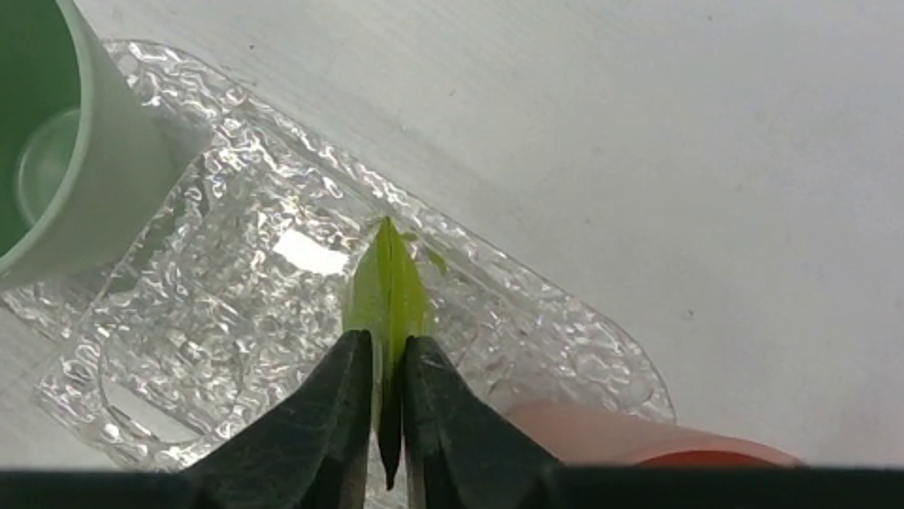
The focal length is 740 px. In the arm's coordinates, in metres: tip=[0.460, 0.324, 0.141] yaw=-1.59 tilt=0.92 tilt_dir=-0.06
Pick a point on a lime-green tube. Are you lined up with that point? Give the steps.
Lime-green tube: pixel (387, 296)
Going straight down, the gripper lands at: (384, 352)
Error right in the image ≈ 0.000 m
Error up in the image ≈ 0.011 m
Image right, in the arm's axes = (cos(yaw), sin(yaw)) = (cos(-1.59), sin(-1.59)) = (-0.019, -1.000)
Image up, in the arm's axes = (-sin(yaw), cos(yaw)) = (1.000, -0.019)
Move = error right × image right + error up × image up = 0.000 × (-0.019, -1.000) + 0.011 × (1.000, -0.019) = (0.011, 0.000) m
Goal = tip + move = (0.460, 0.324) + (0.011, 0.000) = (0.471, 0.324) m
Distance to move = √(0.011² + 0.000²) = 0.011 m
Lined up (within 0.02 m)? 0.011 < 0.02, so yes
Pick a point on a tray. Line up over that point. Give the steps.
Tray: pixel (225, 364)
Going straight down, the gripper lands at: (384, 352)
Error right in the image ≈ -0.056 m
Error up in the image ≈ -0.014 m
Image right, in the arm's axes = (cos(yaw), sin(yaw)) = (cos(-1.59), sin(-1.59)) = (-0.019, -1.000)
Image up, in the arm's axes = (-sin(yaw), cos(yaw)) = (1.000, -0.019)
Move = error right × image right + error up × image up = -0.056 × (-0.019, -1.000) + (-0.014) × (1.000, -0.019) = (-0.013, 0.056) m
Goal = tip + move = (0.460, 0.324) + (-0.013, 0.056) = (0.447, 0.380) m
Distance to move = √((-0.013)² + 0.056²) = 0.057 m
Lined up before the move (within 0.02 m)? 0.057 ≥ 0.02, so no
